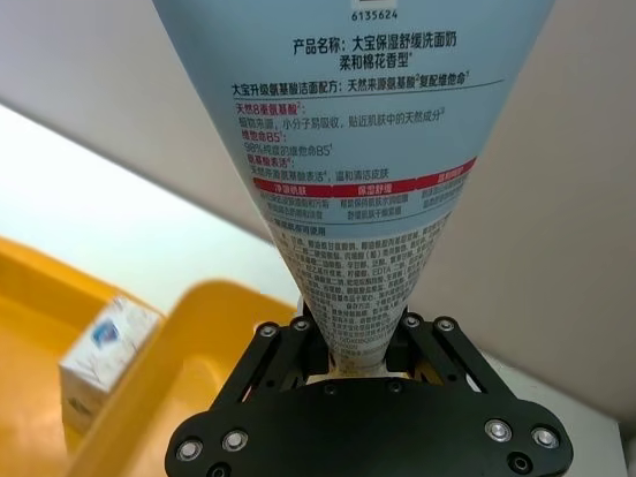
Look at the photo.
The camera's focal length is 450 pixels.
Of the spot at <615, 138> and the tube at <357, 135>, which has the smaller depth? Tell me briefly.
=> The tube at <357, 135>, I think.
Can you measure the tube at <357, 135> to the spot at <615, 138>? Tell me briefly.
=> Around 30.9 cm, point to point.
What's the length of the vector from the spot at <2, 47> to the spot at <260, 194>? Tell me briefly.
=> roughly 53.2 cm
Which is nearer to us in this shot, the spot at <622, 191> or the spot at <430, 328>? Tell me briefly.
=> The spot at <430, 328> is nearer.
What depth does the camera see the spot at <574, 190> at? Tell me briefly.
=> It's about 34.4 cm away.
